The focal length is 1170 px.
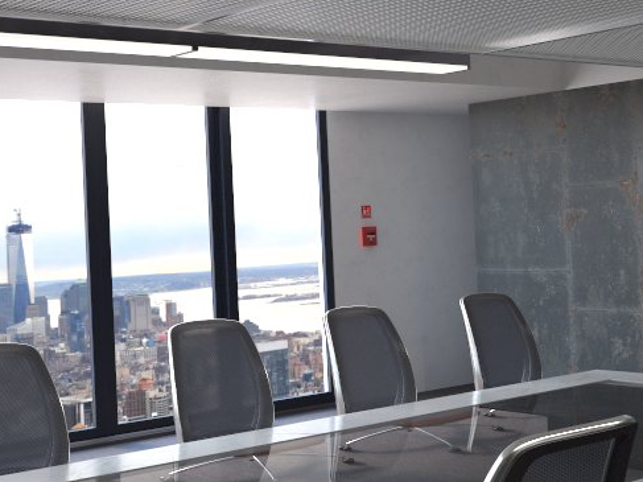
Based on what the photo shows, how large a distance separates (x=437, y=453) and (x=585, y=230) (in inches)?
212

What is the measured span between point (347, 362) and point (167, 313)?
12.7 ft

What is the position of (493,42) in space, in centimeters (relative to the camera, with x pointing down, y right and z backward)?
(-85, 73, -506)

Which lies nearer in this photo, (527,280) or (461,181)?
(527,280)

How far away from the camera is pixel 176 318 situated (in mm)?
9198

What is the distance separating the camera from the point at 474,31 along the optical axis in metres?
4.70

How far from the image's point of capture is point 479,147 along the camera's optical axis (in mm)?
9997

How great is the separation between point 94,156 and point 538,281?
145 inches

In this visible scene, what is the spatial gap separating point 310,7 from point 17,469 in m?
2.02

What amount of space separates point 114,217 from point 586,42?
181 inches

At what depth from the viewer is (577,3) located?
4208 millimetres

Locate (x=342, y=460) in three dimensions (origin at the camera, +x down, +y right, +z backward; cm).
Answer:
(76, 7, -412)

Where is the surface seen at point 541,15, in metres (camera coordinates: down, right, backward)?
(-0.84, 0.82, -4.42)

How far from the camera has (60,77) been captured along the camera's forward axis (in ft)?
23.1

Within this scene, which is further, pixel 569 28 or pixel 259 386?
pixel 259 386

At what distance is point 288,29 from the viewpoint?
4422 mm

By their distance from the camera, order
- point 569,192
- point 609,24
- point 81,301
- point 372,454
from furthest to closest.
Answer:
1. point 569,192
2. point 81,301
3. point 609,24
4. point 372,454

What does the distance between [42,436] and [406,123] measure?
6883 millimetres

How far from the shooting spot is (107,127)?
8817 mm

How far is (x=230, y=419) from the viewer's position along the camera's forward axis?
511cm

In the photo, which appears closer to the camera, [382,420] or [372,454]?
[372,454]

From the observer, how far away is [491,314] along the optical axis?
6.25 meters

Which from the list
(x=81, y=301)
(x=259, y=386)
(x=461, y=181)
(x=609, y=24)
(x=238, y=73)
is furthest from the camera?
(x=461, y=181)
